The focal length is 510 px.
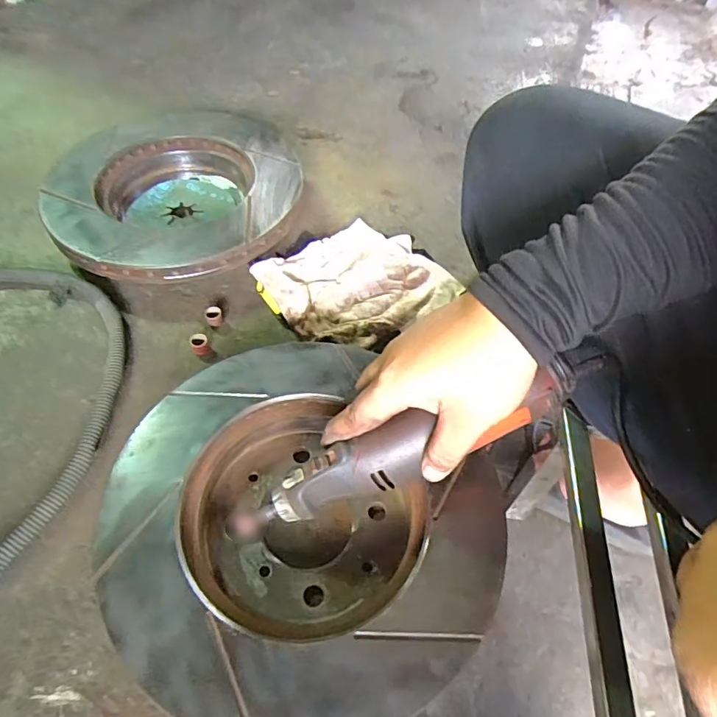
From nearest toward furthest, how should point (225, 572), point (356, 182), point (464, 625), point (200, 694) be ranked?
point (200, 694)
point (464, 625)
point (225, 572)
point (356, 182)

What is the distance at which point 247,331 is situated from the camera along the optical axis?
0.465 meters

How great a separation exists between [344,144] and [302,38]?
11.29 inches

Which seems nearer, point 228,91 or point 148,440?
point 148,440

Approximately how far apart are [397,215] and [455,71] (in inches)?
14.02

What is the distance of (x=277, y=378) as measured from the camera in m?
0.383

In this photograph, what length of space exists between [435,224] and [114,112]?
0.454m

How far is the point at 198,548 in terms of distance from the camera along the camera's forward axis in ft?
1.047

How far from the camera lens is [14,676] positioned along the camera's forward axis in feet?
0.991

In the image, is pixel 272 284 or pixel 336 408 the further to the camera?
pixel 272 284

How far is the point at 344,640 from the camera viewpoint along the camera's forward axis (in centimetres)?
28.4

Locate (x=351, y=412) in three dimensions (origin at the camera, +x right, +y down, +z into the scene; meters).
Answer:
(-0.004, 0.032, 0.302)

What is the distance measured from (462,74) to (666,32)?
3.641ft

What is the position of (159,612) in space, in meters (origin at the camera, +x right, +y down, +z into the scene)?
(-0.112, 0.142, 0.285)

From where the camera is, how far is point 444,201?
1.920ft

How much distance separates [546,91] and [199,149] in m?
0.379

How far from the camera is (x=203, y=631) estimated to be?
0.282m

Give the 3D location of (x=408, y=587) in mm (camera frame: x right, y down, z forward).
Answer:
(29, 135, 299)

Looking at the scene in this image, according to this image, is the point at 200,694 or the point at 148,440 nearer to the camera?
the point at 200,694

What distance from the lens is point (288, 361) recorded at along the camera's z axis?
39.0 centimetres

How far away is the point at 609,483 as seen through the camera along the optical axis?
54.6 cm

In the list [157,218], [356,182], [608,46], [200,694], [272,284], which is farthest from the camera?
[608,46]

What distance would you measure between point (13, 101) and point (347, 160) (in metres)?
0.461
